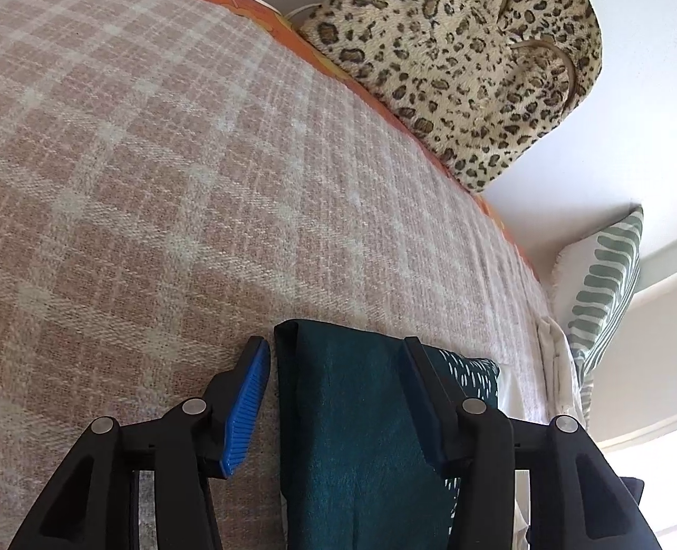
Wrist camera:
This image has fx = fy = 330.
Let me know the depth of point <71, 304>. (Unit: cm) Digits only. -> 8.0
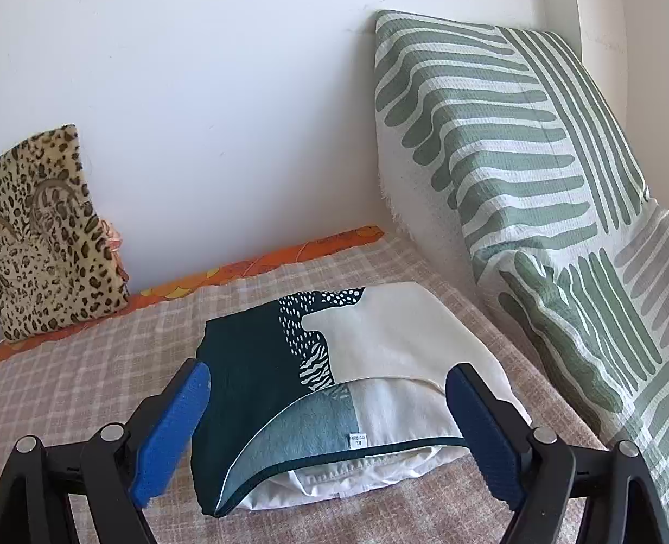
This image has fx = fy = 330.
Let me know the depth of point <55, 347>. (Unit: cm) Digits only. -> 43.1
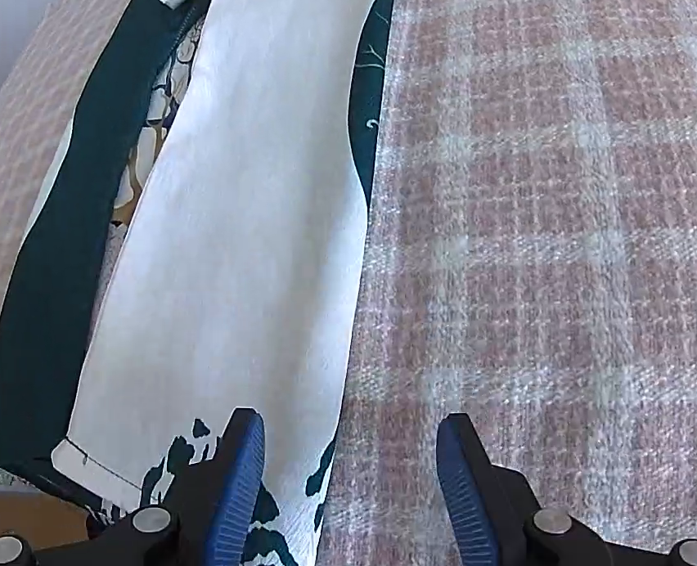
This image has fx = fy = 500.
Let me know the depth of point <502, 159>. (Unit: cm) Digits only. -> 15.7
